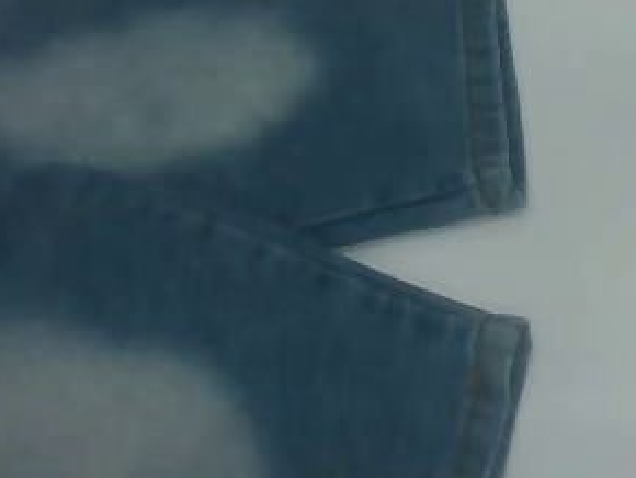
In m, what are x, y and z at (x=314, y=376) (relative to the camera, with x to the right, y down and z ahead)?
(-0.001, 0.054, 0.526)

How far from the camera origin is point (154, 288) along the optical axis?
0.560 metres

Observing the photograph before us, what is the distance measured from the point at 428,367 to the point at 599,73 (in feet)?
0.611

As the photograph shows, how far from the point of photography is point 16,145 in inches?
24.93

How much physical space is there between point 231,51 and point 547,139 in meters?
0.167

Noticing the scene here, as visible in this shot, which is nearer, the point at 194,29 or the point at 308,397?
the point at 308,397

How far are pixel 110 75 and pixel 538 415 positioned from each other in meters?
0.284

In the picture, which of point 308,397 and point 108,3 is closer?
point 308,397

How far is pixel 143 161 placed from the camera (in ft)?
2.036

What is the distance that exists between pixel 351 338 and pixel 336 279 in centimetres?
3.0

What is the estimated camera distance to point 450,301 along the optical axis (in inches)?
21.21

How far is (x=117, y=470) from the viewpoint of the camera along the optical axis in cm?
50.9

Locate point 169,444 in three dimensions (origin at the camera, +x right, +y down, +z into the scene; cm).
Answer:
(-5.6, 7.8, 51.4)

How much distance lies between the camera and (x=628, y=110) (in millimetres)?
603

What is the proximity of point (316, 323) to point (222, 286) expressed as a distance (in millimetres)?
44

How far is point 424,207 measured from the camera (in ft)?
1.906

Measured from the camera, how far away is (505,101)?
24.33 inches

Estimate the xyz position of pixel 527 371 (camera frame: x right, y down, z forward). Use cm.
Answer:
(8.2, 5.2, 51.7)

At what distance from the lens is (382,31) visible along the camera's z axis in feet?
2.166

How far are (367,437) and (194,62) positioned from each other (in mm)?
238
